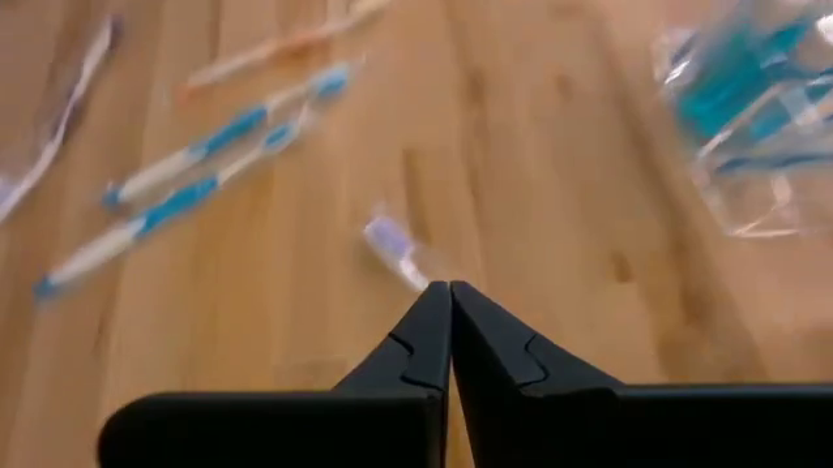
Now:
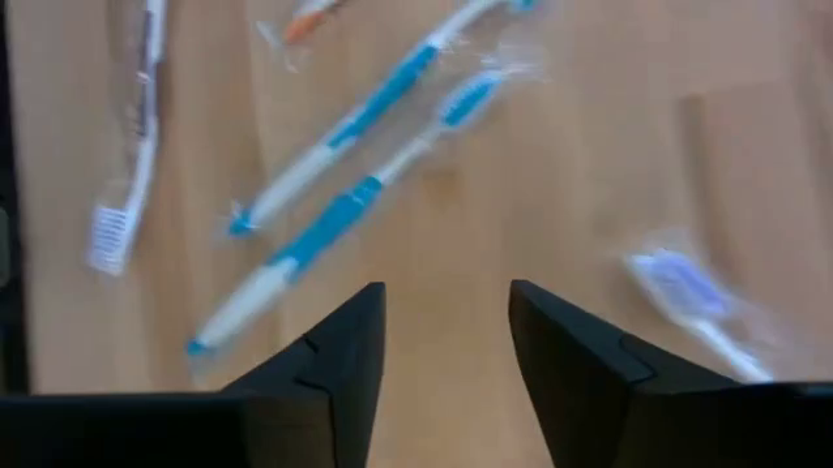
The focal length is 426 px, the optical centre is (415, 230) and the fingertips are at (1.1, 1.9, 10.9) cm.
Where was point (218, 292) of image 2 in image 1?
[78, 244]
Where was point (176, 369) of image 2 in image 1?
[20, 304]
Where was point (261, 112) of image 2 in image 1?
[146, 134]
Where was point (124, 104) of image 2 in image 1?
[41, 122]
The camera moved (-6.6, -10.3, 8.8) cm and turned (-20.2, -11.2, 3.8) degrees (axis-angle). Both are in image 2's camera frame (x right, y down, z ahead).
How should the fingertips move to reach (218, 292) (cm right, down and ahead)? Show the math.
Same point in image 1: (78, 244)
Lens distortion: small
Corrected for the turn = (78, 244) rotated by (20.2, 11.2, -3.8) degrees = (183, 115)
Shift in y = 115 - 292 = -177 px
Pixels from centre = 115 - 230 = -115 px
Depth = (focal length * move down - pixels from centre * move ahead) / shift = (426 * (-10.3) - (-115) * 8.8) / (-177) = (-4387.8 - (-1012)) / (-177) = -3375.8 / (-177) = 19.1 cm
Right of the camera = (x - centre x) * depth / focal length = (218 - 415) * 19.1 / 426 = -8.8 cm
Down from the camera = (y - centre y) * depth / focal length = (292 - 230) * 19.1 / 426 = 2.8 cm
From the fingertips = (right, down, depth) - fingertips = (-8.8, 2.8, 19.1) - (1.1, 1.9, 10.9) = (-9.9, 0.9, 8.2) cm
Would the fingertips close on that exact spot? no
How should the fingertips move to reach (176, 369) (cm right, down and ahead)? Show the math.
Same point in image 1: (20, 304)
Lens distortion: small
Corrected for the turn = (20, 304) rotated by (20.2, 11.2, -3.8) degrees = (155, 172)
Shift in y = 172 - 369 = -197 px
Pixels from centre = 172 - 230 = -58 px
Depth = (focal length * move down - pixels from centre * move ahead) / shift = (426 * (-10.3) - (-58) * 8.8) / (-197) = (-4387.8 - (-510.4)) / (-197) = -3877.4 / (-197) = 19.7 cm
Right of the camera: about -11.2 cm
Down from the camera: about 6.5 cm
From the fingertips = (right, down, depth) - fingertips = (-11.2, 6.5, 19.7) - (1.1, 1.9, 10.9) = (-12.3, 4.6, 8.8) cm
Would the fingertips close on that exact spot? no
